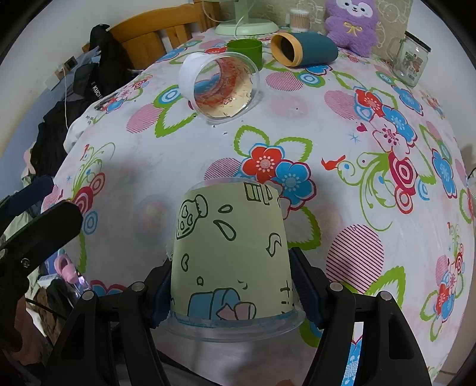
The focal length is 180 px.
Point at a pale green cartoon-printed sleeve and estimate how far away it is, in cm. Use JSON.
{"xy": [231, 252], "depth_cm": 6.8}
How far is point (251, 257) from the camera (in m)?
0.069
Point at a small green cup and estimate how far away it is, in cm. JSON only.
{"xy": [245, 49], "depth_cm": 18.2}
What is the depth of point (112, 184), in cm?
17.3
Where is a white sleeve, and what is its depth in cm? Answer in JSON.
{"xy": [220, 85], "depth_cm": 20.1}
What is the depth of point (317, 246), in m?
0.130
